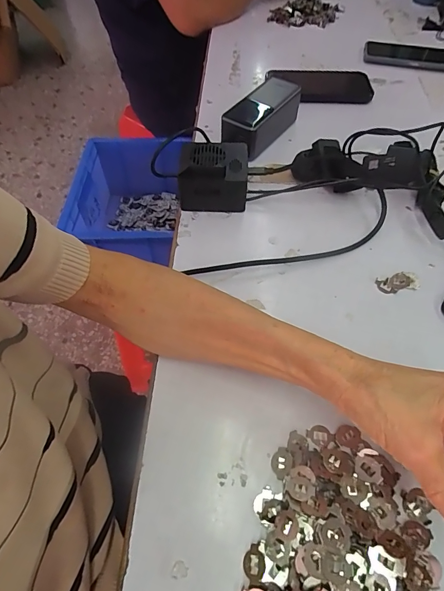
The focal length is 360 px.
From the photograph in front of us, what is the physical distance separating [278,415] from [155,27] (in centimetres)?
87.6

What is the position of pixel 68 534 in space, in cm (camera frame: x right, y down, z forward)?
(-13.5, 21.0, 31.9)

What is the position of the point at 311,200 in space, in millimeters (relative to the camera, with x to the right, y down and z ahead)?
(108, -115, 441)

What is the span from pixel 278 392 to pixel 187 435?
0.08 meters

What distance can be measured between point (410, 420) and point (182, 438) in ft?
0.53

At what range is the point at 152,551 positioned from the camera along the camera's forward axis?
0.777 feet

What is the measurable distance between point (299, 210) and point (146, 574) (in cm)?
36.5

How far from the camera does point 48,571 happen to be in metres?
0.30

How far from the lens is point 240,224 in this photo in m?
0.42

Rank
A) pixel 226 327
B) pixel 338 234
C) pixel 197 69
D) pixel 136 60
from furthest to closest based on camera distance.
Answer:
pixel 136 60, pixel 197 69, pixel 338 234, pixel 226 327

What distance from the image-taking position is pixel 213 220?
0.42 m

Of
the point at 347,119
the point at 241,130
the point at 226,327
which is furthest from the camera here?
the point at 347,119

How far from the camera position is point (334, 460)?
0.26 m

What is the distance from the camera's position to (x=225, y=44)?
28.04 inches

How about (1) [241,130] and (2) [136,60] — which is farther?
(2) [136,60]

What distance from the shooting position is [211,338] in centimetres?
28.2

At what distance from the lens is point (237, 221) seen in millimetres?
420

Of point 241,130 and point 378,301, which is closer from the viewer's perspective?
point 378,301

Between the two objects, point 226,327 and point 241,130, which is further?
point 241,130

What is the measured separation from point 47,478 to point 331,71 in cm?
70.4

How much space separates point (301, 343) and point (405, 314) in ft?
0.52

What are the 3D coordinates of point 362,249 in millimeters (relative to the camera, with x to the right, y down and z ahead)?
(151, -50, 393)

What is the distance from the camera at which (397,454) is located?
0.21m
